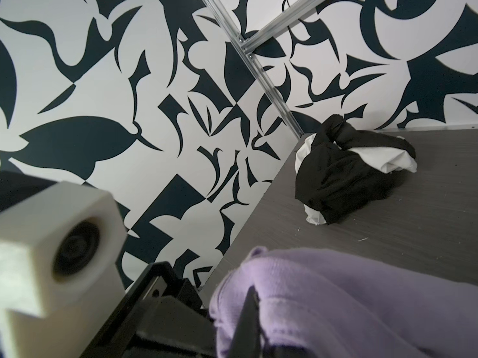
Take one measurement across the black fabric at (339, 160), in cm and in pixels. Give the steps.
Real span ≈ 22.2 cm
Edges: (313, 140), (385, 196)
Apparent span = sqrt((385 - 313)^2 + (196 - 140)^2) = 91 px
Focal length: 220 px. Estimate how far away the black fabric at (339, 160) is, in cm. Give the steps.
Distance from the camera = focal length * real span / apparent span = 220 * 22.2 / 91 = 53.7 cm
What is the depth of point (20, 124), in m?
0.512
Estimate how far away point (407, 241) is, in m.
0.441
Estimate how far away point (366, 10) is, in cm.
49.7
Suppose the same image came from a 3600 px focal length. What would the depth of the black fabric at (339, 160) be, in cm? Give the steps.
Distance from the camera = focal length * real span / apparent span = 3600 * 22.2 / 91 = 878.2 cm
